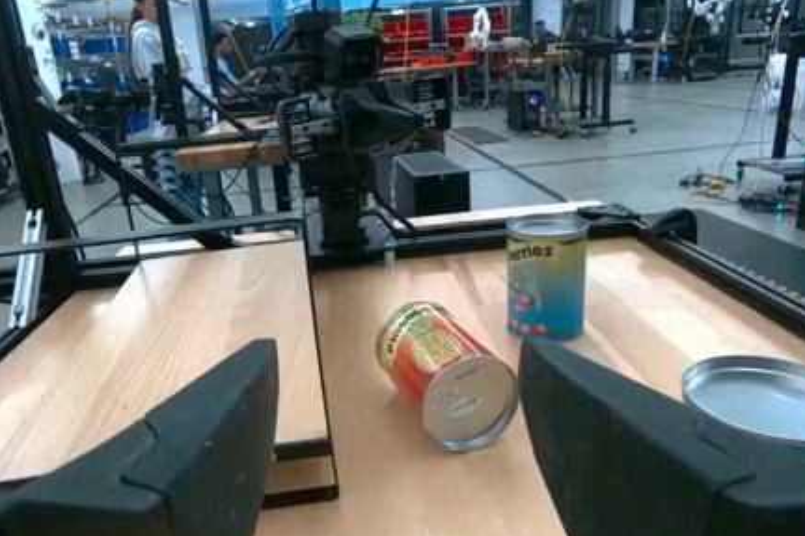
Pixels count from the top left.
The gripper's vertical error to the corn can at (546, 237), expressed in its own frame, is 9.5 centimetres down.
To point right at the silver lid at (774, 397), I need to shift 17.1 centimetres to the right and 8.9 centimetres down.
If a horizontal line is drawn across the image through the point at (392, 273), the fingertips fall below it.
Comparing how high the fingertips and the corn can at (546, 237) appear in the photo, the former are lower.
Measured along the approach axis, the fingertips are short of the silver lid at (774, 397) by 12.6 centimetres.
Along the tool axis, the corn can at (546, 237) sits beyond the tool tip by 37.0 centimetres.
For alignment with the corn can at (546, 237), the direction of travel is right.
